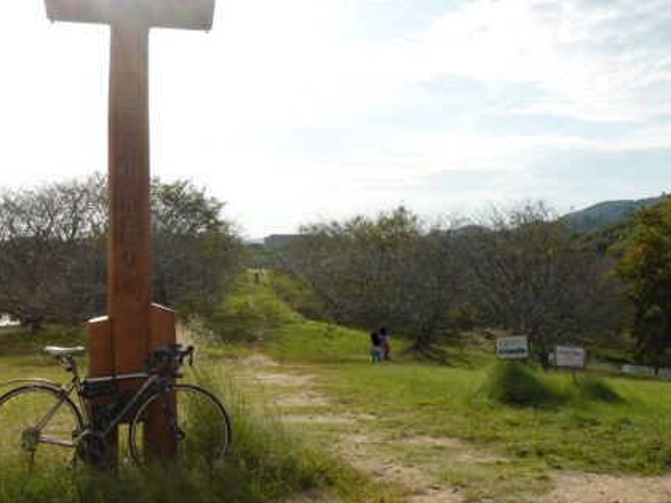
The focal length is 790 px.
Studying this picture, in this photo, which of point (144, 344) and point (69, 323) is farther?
point (69, 323)

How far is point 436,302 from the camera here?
109 feet

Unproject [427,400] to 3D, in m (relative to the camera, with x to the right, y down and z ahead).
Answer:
(1.27, 2.04, 10.83)

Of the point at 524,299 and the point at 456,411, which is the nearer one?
the point at 456,411

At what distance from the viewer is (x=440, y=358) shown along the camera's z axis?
3044 centimetres

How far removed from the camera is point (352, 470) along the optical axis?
6108 mm

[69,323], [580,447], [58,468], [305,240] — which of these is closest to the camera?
[58,468]

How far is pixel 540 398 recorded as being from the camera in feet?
32.3

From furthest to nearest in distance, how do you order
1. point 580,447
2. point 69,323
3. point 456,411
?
point 69,323 → point 456,411 → point 580,447

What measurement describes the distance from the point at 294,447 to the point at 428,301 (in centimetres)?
2802

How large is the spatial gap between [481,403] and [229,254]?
1058 inches

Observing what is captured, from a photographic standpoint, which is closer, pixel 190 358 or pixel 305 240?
pixel 190 358

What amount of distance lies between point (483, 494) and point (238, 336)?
84.5ft

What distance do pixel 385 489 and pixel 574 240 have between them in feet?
98.8

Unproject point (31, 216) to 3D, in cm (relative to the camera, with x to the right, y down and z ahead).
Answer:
(-1360, -158, 3620)

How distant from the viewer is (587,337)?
127ft

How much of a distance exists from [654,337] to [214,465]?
95.4ft

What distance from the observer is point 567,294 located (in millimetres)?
28866

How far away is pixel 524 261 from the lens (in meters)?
30.2

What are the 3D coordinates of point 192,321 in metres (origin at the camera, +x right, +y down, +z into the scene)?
(-1.63, 0.80, 9.16)

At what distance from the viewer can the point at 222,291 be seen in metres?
33.9

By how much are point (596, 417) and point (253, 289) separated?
46.0m

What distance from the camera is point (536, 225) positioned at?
3098 centimetres
